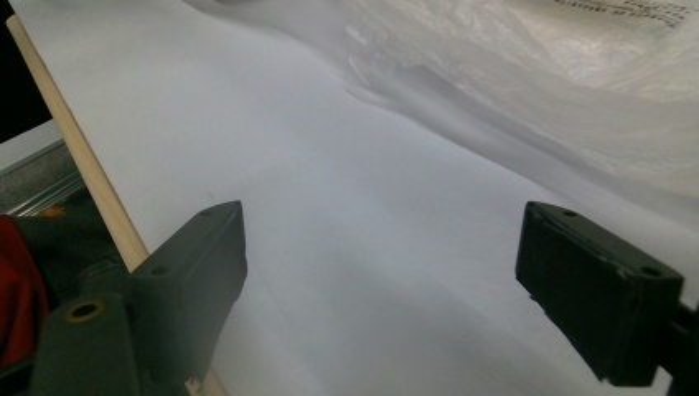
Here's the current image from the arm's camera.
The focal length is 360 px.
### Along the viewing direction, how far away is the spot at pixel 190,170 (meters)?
0.194 m.

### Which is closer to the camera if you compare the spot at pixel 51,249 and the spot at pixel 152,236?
The spot at pixel 152,236.

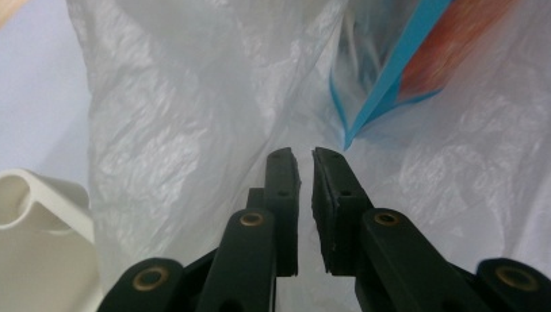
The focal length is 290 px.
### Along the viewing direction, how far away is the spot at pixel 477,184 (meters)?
0.162 m.

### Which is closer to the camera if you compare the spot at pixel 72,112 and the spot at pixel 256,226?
The spot at pixel 256,226.

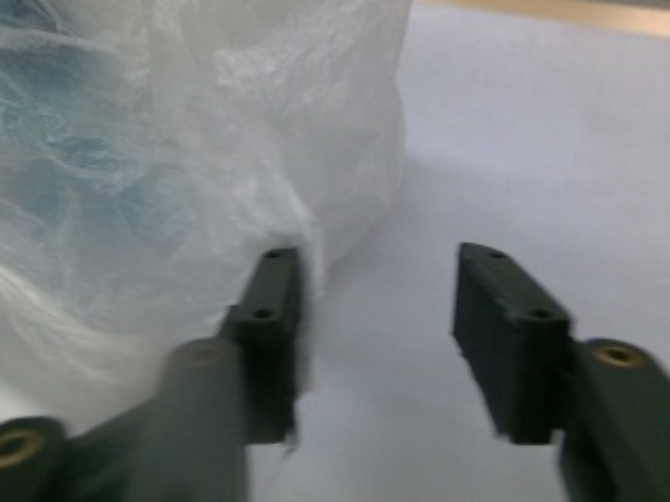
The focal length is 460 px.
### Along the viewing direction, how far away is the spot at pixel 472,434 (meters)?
0.137 m.

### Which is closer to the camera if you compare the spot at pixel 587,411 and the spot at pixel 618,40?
The spot at pixel 587,411.

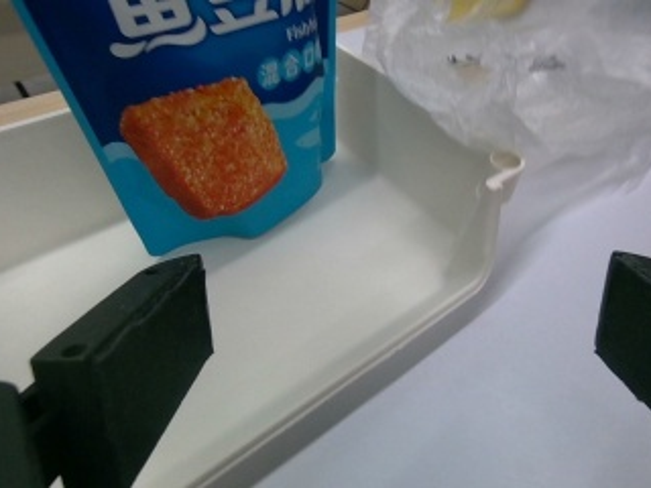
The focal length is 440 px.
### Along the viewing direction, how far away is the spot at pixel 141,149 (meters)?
0.236 m.

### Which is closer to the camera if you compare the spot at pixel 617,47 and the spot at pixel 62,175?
The spot at pixel 62,175.

